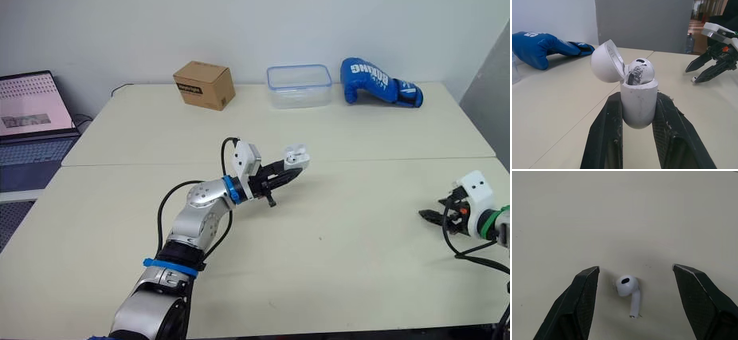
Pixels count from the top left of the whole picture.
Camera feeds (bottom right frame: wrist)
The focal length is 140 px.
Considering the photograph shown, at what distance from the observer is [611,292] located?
109 mm

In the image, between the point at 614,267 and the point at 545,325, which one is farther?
the point at 614,267

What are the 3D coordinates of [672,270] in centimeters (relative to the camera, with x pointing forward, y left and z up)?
(11.7, -4.0, -1.3)

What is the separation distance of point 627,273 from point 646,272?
0.053 ft

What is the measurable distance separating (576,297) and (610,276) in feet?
0.174

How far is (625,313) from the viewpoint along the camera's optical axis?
102mm

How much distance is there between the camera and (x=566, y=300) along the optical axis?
0.204ft

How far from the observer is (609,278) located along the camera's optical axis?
0.373 feet

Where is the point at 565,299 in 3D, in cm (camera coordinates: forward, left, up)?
(6.3, 2.7, -2.0)

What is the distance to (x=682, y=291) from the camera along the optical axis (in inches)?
3.44

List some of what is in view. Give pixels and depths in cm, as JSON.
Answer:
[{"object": "loose white earbud", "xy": [628, 289], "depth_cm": 10.6}]

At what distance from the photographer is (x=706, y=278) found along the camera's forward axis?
0.071m

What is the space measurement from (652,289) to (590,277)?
0.053m

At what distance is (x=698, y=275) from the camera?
0.240 ft

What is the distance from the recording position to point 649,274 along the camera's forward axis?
0.116 m

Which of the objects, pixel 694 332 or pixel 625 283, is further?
pixel 625 283
